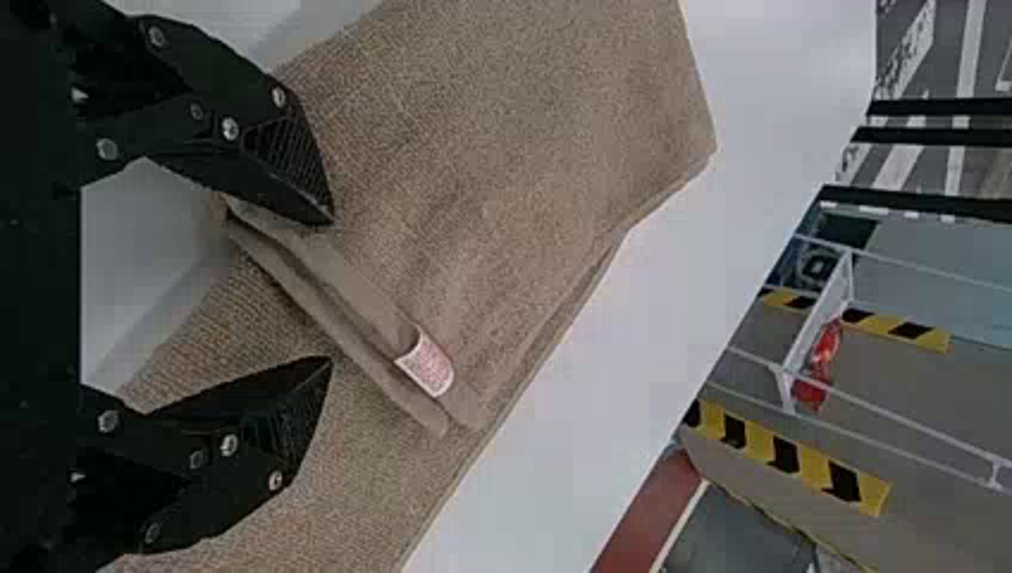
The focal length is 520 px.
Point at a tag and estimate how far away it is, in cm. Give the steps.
Location: (426, 364)
Edge pixels: (413, 381), (441, 349)
Apparent size = sqrt((441 - 413)^2 + (381 - 349)^2) = 43 px
True size: about 1.8 cm
Depth = focal length * true size / apparent size = 520 * 1.8 / 43 = 21.8 cm
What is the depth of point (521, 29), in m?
0.23
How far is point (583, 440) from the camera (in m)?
0.36
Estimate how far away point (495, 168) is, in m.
0.23
